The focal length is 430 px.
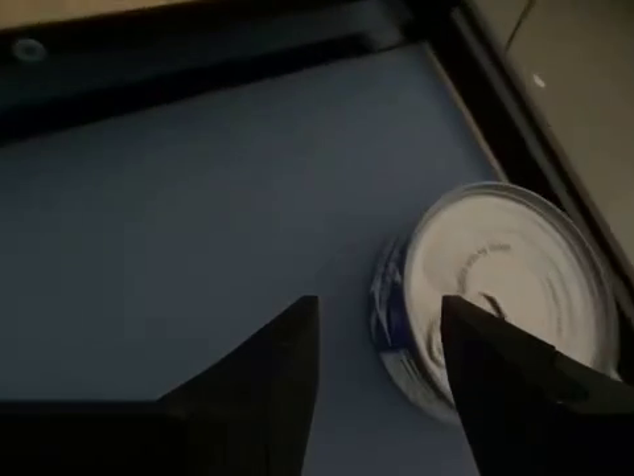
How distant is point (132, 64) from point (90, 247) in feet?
0.199

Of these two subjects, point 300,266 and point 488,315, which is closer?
point 488,315

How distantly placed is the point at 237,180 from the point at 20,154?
0.070 meters

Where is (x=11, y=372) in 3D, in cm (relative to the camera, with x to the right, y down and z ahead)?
(-8.8, 3.9, 12.6)

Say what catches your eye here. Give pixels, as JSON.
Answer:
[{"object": "blue-labelled tin", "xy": [501, 311]}]

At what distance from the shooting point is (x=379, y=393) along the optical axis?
15.7 cm

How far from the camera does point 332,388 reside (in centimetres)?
15.2

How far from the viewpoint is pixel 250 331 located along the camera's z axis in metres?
0.150

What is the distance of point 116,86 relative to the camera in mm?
150

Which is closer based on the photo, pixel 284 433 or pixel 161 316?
pixel 284 433

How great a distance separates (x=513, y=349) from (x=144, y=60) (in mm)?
135

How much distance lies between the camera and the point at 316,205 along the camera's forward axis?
171 millimetres

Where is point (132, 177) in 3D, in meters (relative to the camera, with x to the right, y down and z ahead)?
(-0.064, -0.021, 0.153)

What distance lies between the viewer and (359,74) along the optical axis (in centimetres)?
19.7

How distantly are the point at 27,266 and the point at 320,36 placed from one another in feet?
0.469

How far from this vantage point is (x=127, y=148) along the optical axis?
155 mm

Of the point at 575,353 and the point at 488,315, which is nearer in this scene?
the point at 488,315

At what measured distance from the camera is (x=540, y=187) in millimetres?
198
